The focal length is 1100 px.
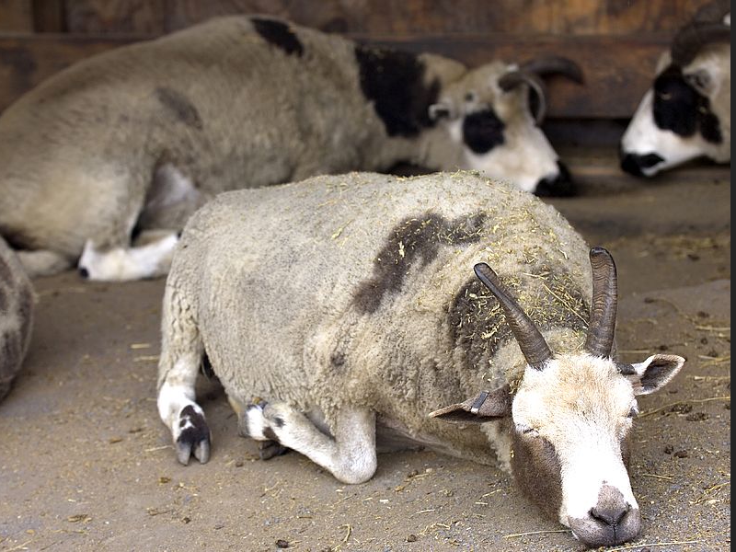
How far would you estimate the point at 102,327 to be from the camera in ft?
19.3

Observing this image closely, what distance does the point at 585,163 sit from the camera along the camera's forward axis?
26.5 feet

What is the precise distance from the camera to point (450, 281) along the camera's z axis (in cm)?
371

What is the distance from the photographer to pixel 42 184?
6891 millimetres

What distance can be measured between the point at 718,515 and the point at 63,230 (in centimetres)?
484

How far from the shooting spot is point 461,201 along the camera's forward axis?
3.95 metres

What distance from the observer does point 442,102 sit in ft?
27.0

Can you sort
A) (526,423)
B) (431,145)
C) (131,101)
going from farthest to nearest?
(431,145) > (131,101) > (526,423)

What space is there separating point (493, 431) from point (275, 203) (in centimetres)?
152

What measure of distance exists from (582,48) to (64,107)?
3.57 m

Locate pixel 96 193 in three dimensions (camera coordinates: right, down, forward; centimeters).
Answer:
(-169, -51, 688)

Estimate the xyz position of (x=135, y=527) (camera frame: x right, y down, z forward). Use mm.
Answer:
(-784, 849, 3722)

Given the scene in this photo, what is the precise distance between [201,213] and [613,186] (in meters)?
3.92

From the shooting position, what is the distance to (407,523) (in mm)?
3484

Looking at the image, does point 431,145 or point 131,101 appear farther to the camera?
point 431,145

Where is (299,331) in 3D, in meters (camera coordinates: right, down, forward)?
(-0.25, 0.21, 4.08)

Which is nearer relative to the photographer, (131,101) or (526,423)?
(526,423)

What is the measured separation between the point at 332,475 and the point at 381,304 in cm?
65

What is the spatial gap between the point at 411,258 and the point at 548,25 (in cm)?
468

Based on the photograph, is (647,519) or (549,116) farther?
(549,116)

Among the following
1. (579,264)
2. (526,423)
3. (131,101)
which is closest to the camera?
(526,423)

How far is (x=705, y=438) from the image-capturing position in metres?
3.83

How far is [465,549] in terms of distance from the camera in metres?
3.24
